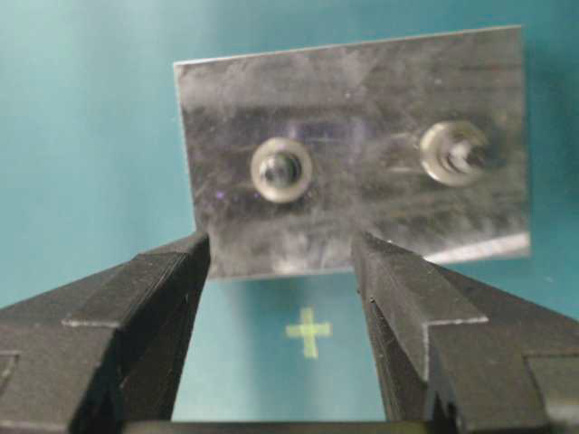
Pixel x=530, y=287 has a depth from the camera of 290 mm.
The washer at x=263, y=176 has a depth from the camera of 210 mm.
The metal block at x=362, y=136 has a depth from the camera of 258 mm.
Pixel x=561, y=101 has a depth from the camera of 275 mm.
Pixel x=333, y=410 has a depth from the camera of 306 mm.
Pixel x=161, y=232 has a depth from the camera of 298 mm.
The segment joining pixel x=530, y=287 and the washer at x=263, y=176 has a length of 159 mm.
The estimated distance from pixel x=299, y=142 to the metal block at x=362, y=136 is 28 mm.
